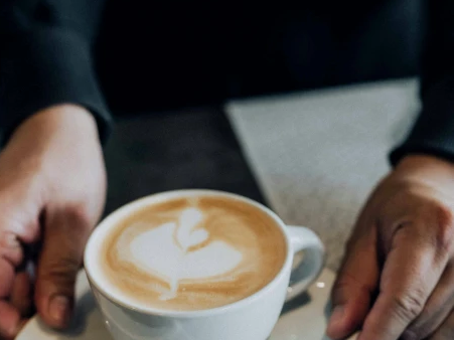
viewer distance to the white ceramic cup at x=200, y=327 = 43.5 cm
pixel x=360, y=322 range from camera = 48.8 cm
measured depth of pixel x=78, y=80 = 63.5 cm
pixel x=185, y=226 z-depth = 50.1 cm
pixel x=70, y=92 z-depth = 62.6 cm
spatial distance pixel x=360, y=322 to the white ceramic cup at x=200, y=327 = 9.8 cm
